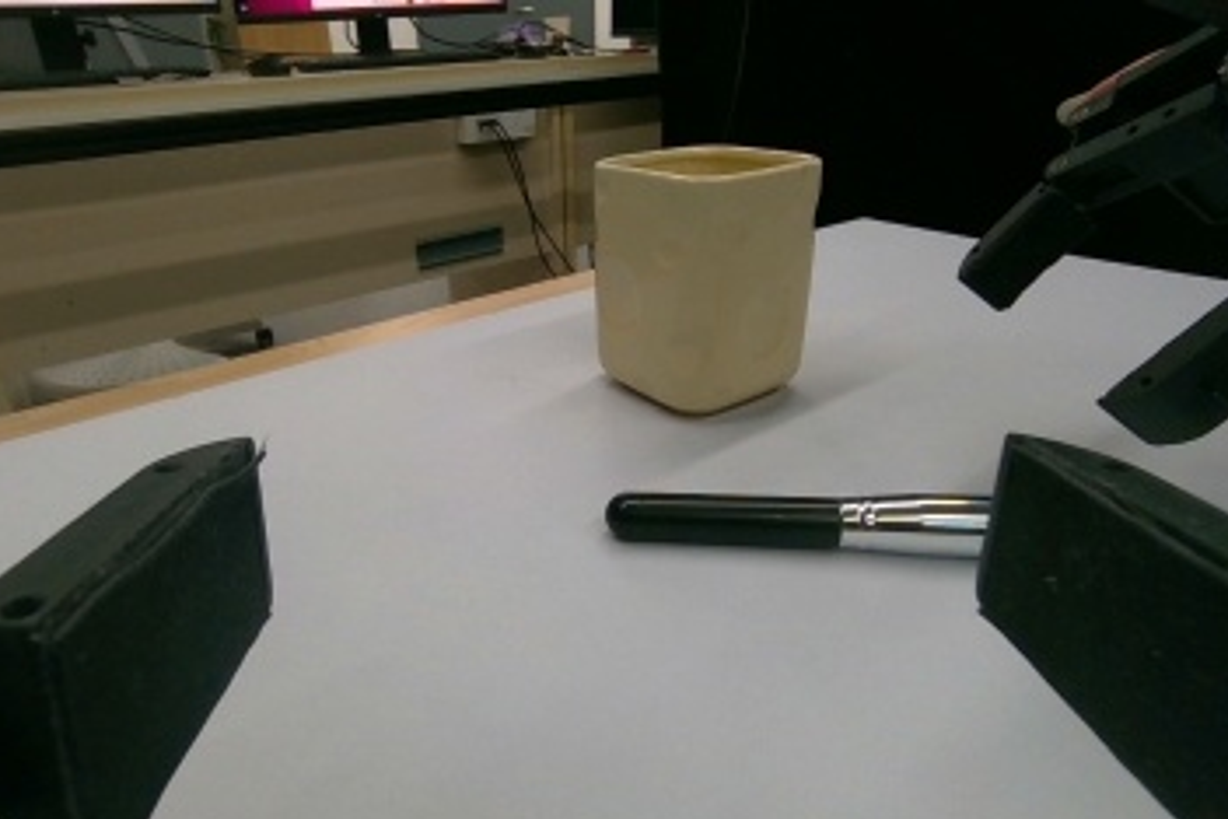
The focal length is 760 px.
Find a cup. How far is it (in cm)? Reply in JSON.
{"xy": [704, 274], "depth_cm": 31.8}
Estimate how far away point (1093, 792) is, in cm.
17.5
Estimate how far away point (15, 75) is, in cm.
144.5
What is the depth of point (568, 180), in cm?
171.9
